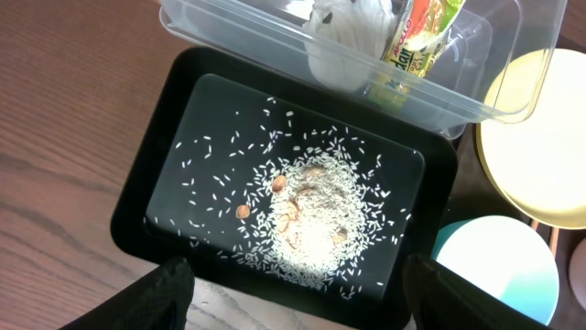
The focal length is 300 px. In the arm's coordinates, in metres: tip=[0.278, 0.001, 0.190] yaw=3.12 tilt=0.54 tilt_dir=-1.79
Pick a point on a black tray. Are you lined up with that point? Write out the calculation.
Black tray: at (216, 86)
Going straight down, the gripper lands at: (270, 214)
Offset right in the image ~ -0.055 m
Offset up in the image ~ 0.124 m
Image right, in the arm's axes = (cos(yaw), sin(yaw)) = (cos(3.12), sin(3.12)) = (-1.000, 0.022)
Image up, in the arm's axes = (-sin(yaw), cos(yaw)) = (-0.022, -1.000)
Move = offset right * image right + offset up * image up = -0.055 * (-1.000, 0.022) + 0.124 * (-0.022, -1.000) = (0.052, -0.125) m
Goal = tip + move = (0.278, 0.001) + (0.052, -0.125) = (0.330, -0.124) m
Distance to move = sqrt(0.052**2 + (-0.125)**2) = 0.135 m
Lined up (within 0.02 m)? 0.135 >= 0.02, so no
